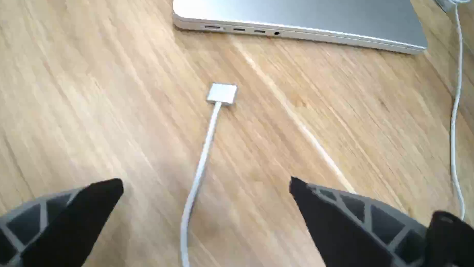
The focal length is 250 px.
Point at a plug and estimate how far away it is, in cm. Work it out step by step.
Location: (223, 93)
Endpoints: (209, 90), (235, 96)
Apparent span = √((235 - 209)² + (96 - 90)²) = 27 px
Physical span ≈ 1.7 cm
Distance from the camera = focal length × physical span / apparent span = 250 × 1.7 / 27 = 15.7 cm
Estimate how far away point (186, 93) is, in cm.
16.0
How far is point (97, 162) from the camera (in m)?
0.139
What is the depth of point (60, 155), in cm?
13.7
